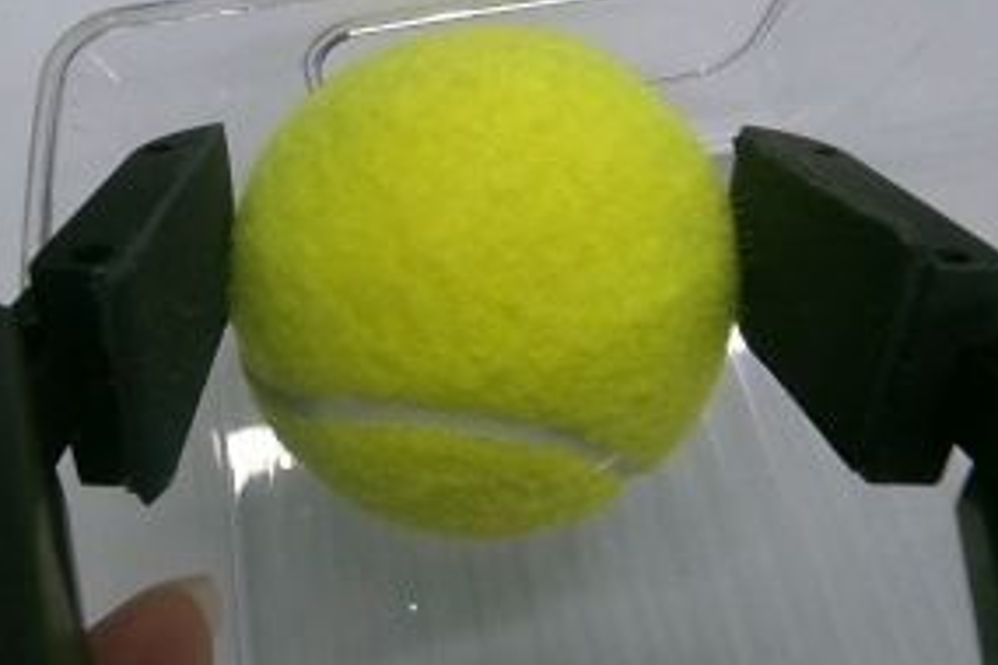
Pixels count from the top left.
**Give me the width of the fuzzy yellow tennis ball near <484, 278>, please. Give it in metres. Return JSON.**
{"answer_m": 0.053}

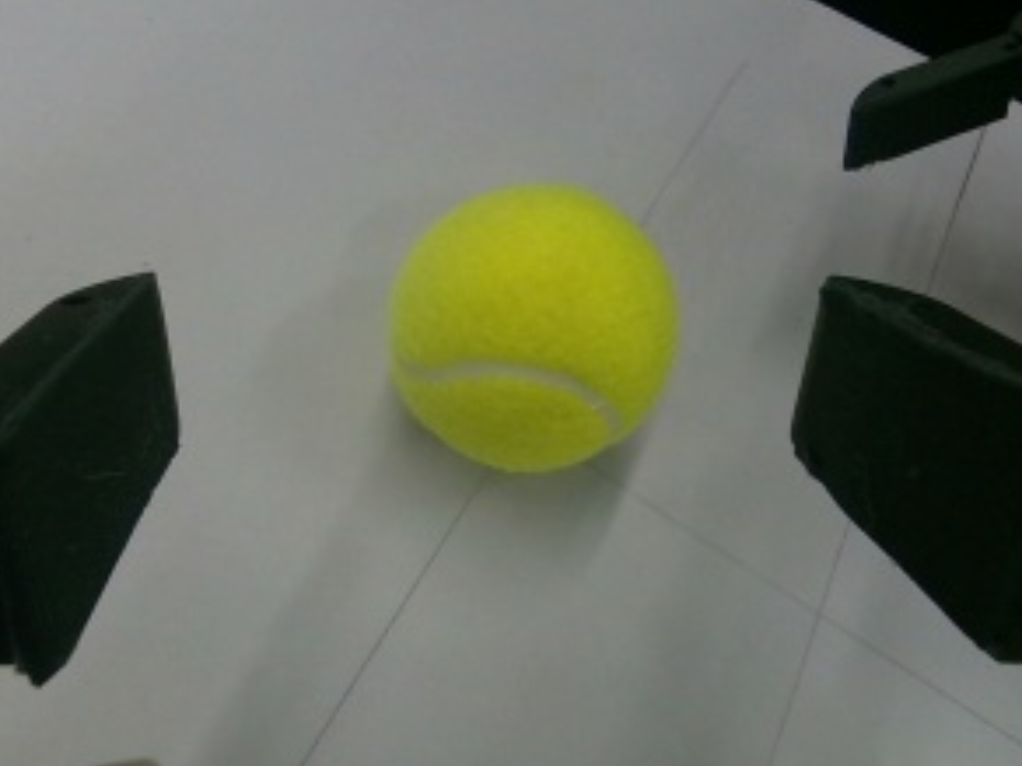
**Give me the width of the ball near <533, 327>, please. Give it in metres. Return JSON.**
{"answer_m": 0.062}

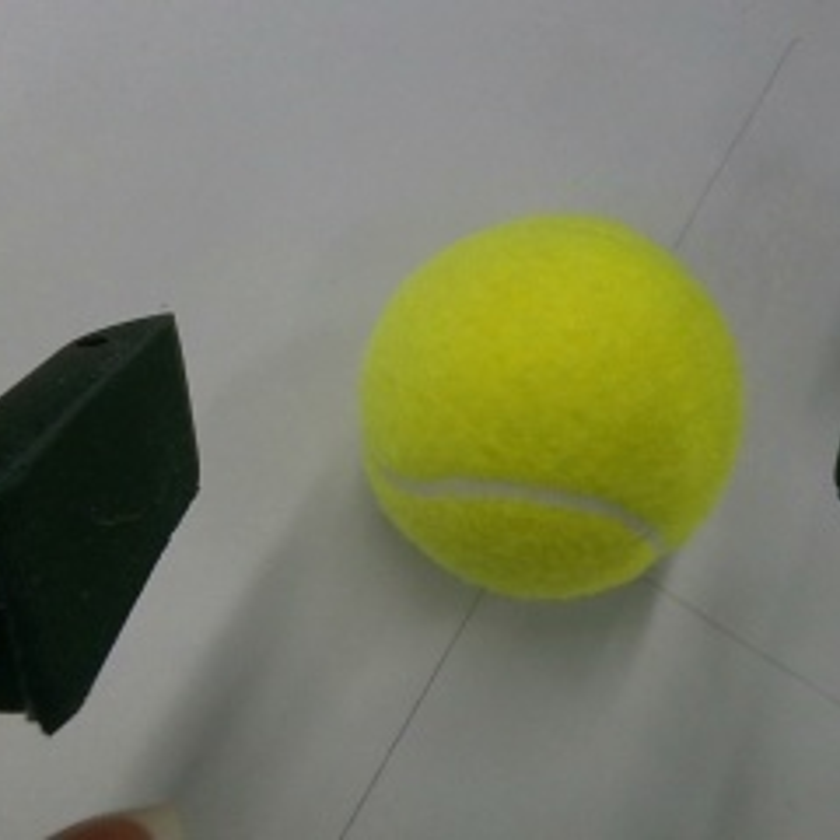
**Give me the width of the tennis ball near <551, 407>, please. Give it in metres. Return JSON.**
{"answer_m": 0.060}

